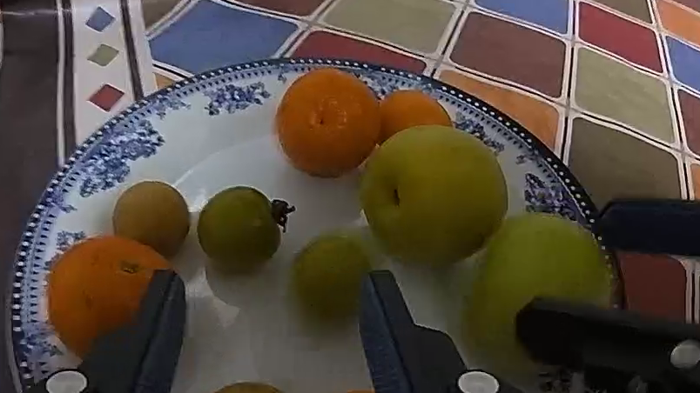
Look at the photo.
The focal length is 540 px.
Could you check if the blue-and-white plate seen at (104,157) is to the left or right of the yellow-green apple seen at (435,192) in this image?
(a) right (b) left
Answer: b
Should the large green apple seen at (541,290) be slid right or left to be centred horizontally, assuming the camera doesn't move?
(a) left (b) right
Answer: a
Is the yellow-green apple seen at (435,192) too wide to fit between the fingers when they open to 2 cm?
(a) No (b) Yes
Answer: b
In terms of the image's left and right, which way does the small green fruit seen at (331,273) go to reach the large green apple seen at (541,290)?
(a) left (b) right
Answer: b
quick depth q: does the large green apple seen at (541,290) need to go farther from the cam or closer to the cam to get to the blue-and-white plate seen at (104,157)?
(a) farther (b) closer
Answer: a
